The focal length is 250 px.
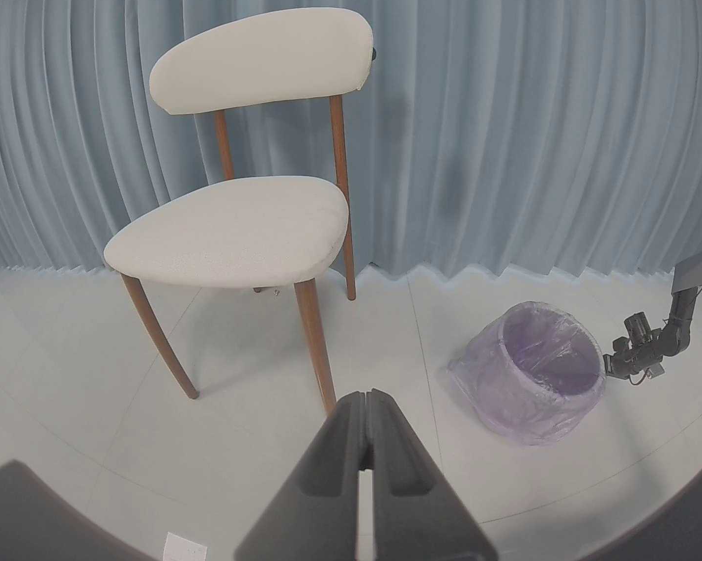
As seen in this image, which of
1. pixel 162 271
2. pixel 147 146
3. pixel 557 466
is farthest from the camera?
pixel 147 146

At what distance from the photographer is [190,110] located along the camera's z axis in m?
0.436

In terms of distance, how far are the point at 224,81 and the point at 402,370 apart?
0.794m

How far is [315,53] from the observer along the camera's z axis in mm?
355

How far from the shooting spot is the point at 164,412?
531 mm

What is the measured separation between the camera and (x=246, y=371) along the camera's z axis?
2.130ft

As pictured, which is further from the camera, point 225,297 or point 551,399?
point 225,297

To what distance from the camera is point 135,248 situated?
0.305m

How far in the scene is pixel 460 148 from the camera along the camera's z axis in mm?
657

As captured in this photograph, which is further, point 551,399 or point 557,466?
point 557,466

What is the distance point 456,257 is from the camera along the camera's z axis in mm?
835

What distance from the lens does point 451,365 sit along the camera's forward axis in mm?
639

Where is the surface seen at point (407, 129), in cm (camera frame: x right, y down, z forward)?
(14.9, -39.6, 59.3)

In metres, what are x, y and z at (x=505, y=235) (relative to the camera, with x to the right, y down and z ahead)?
(0.547, -0.155, 0.806)

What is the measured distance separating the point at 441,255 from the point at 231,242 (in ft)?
2.461

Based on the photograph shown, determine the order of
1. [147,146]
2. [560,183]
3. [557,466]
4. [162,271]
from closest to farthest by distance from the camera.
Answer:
[162,271], [557,466], [147,146], [560,183]

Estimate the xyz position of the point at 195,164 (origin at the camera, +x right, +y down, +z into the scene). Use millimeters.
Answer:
(-498, -360, 687)

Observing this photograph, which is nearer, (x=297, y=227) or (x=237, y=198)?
(x=297, y=227)

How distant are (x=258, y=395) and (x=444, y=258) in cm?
73.2

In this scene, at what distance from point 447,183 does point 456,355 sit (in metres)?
0.527

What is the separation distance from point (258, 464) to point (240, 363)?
280mm

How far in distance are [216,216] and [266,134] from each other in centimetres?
38.1

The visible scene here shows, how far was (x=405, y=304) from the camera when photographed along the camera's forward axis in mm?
844
